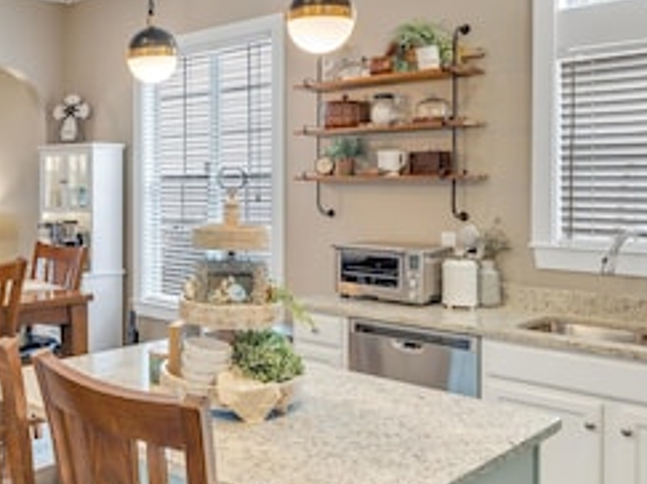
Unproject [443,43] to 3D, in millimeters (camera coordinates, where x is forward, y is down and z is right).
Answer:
(4017, -965, 536)

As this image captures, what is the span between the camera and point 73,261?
417 cm

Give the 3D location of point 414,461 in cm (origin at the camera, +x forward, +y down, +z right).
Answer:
(173, 45, 16)

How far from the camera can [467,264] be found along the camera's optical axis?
3835 mm

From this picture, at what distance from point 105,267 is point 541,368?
3287 millimetres

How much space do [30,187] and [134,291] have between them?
1.37m

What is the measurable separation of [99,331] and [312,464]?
13.9ft

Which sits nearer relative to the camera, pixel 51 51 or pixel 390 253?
pixel 390 253

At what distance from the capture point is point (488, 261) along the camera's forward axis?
156 inches

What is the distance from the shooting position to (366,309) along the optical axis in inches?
147

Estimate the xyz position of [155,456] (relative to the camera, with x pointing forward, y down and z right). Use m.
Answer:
(1.29, 0.35, -0.28)

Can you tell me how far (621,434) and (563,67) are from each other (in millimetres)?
1591

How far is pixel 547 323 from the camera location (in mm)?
3639

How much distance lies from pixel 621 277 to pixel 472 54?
3.91 feet

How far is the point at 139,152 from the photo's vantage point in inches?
216

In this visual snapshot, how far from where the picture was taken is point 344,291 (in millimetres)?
4076

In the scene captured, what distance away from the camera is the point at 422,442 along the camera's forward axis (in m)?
1.87

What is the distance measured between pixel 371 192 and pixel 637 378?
1.73 meters

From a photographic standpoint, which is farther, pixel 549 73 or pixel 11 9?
pixel 11 9

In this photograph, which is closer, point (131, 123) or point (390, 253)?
point (390, 253)

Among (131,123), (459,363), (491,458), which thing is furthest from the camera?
(131,123)

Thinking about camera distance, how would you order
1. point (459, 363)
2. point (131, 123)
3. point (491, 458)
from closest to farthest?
point (491, 458) < point (459, 363) < point (131, 123)

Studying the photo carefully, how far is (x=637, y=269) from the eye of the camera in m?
3.66
